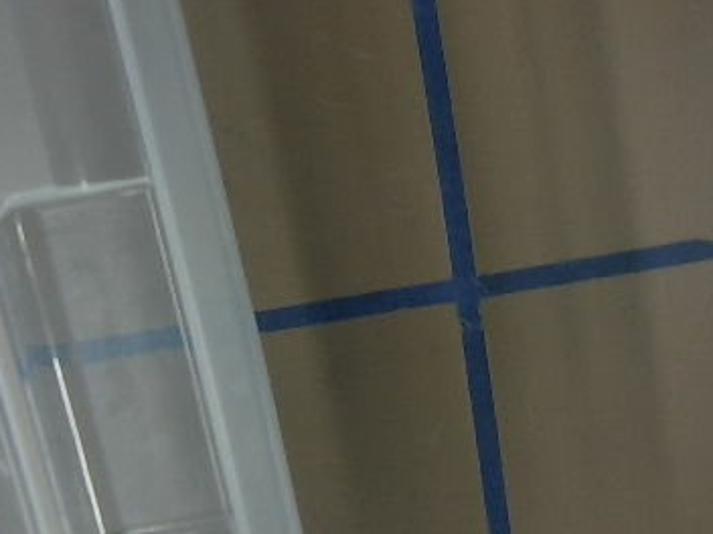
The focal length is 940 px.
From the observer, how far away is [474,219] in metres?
0.393

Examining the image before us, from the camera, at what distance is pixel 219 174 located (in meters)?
0.385

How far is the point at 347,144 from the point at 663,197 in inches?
5.31

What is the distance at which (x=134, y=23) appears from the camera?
8.03 inches

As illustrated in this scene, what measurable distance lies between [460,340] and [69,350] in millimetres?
166

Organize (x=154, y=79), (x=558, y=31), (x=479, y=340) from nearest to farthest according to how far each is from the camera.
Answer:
(x=154, y=79), (x=558, y=31), (x=479, y=340)

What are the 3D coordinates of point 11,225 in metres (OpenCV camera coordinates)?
(-0.141, -0.017, 0.386)

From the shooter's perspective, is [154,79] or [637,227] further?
[637,227]

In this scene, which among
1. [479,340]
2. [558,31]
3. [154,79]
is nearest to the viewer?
[154,79]

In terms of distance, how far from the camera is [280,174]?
38.6cm

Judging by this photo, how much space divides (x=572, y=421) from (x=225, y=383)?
9.63 inches

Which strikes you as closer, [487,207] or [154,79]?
[154,79]

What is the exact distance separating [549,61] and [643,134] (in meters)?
0.050

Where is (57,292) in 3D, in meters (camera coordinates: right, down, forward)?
(-0.124, 0.010, 0.394)

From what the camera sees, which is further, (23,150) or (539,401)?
(539,401)

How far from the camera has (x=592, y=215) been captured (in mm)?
394

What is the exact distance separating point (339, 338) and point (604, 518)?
5.83 inches

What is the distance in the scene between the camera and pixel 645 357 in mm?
412

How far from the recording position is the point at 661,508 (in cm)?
43.1

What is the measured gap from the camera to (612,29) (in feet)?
1.230

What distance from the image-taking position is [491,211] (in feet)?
1.288

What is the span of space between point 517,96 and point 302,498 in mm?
199

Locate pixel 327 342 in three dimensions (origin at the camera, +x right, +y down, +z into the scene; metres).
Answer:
(-0.013, 0.032, 0.405)
